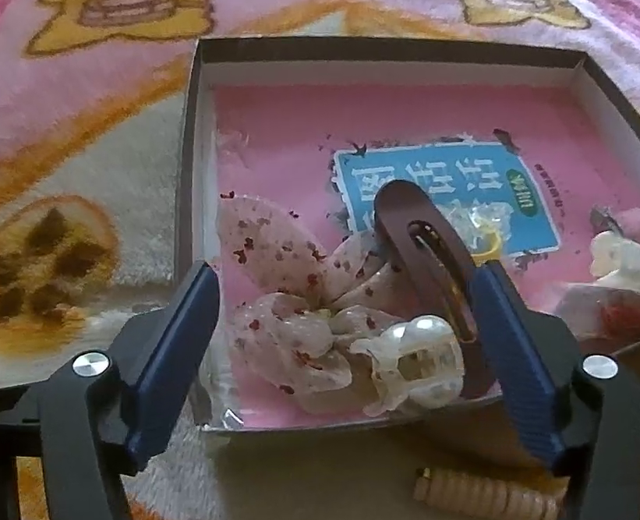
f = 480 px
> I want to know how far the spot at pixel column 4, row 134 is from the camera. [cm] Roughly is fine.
Around 26 centimetres.
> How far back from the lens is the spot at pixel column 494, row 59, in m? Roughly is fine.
0.31 metres or so.
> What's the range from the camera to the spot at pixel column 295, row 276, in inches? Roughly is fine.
That's 8 inches.
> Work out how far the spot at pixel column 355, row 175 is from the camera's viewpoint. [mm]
Roughly 269 millimetres from the viewpoint.
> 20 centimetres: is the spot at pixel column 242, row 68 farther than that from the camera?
yes
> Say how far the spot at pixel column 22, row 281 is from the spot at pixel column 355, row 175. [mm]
Just about 193 millimetres.
